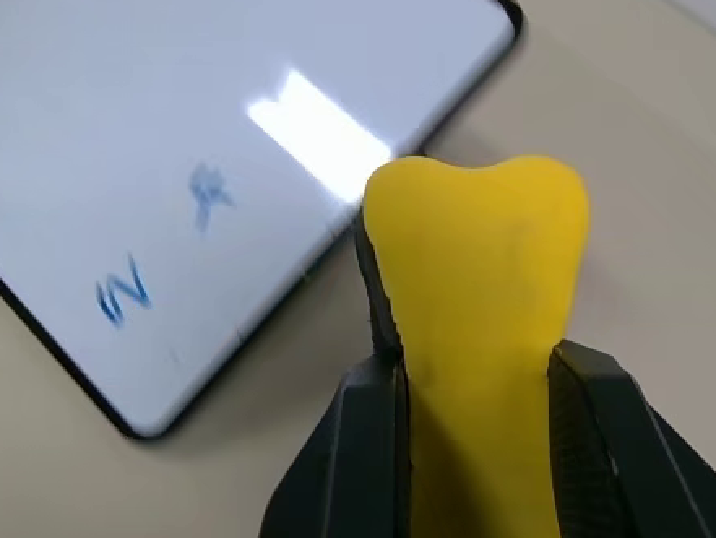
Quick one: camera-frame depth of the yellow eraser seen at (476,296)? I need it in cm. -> About 9.6 cm.
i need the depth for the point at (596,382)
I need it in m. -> About 0.078 m.
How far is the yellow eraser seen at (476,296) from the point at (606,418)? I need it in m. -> About 0.030 m.
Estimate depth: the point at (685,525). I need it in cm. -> About 5.9 cm.
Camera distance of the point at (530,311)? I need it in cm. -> About 9.6 cm.
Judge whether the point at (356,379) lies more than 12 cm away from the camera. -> No.
